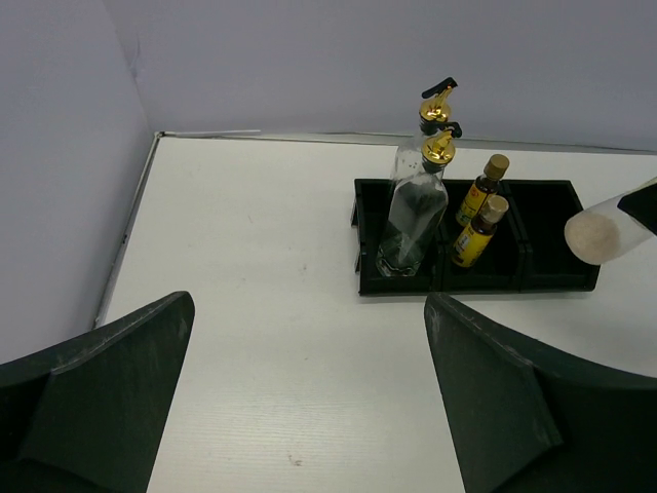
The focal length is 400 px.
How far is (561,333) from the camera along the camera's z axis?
59.3 cm

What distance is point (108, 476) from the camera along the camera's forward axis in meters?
0.092

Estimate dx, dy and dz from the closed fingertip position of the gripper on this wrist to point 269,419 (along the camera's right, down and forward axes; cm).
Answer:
(-6.6, 19.8, 36.5)

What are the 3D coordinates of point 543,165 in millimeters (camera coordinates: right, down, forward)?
(430, -170, 782)

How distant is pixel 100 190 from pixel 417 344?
541 millimetres

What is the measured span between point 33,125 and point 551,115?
2.824 feet

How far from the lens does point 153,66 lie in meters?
0.698

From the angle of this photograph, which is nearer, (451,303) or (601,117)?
(451,303)

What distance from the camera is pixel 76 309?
579mm

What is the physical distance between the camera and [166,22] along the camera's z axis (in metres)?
0.636

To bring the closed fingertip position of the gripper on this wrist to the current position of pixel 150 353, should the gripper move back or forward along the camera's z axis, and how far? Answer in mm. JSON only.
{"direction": "back", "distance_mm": 36}

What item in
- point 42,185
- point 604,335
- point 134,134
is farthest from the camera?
point 134,134

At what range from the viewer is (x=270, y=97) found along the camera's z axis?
752 millimetres

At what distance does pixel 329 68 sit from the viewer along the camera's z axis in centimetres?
70.5

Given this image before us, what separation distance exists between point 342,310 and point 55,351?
52.3 centimetres

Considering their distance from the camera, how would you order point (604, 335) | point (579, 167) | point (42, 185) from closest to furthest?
point (42, 185) → point (604, 335) → point (579, 167)

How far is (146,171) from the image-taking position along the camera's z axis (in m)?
0.745

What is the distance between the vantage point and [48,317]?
51.8 centimetres

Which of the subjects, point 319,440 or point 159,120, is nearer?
point 319,440

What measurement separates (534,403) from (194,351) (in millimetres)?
545

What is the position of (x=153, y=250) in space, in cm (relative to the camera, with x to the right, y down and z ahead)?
(-27.7, -0.4, 64.6)

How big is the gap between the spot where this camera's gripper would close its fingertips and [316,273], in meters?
0.484

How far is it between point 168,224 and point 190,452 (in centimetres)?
35.9

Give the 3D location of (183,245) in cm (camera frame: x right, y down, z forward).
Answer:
(-23.0, -1.1, 65.2)

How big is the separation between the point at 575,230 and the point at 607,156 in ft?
1.609

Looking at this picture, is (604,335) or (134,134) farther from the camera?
(134,134)

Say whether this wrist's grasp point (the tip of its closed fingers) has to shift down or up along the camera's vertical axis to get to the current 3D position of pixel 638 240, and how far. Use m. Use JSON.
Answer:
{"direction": "up", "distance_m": 0.029}
